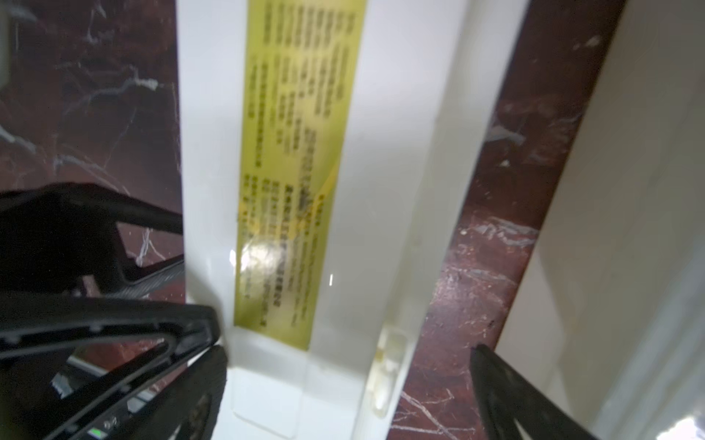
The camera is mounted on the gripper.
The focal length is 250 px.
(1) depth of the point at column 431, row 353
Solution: 17.8 centimetres
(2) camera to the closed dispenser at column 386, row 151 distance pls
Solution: 6.4 centimetres
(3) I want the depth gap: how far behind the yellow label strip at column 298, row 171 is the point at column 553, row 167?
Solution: 6.1 centimetres
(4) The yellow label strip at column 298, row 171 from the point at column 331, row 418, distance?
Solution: 8.9 centimetres
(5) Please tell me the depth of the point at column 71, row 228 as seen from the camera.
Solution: 12.3 centimetres
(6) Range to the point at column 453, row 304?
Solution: 16.4 centimetres
